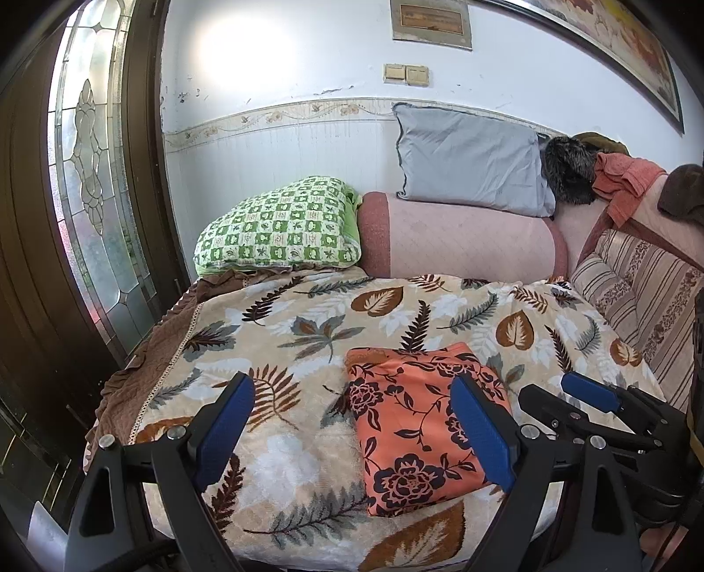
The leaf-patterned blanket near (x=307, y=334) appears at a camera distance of 23 in.
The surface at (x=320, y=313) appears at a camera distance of 25 in.
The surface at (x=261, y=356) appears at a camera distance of 20 in.
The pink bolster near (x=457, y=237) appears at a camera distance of 31 in.
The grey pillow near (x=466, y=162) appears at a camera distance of 31 in.
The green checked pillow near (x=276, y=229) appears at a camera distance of 29 in.
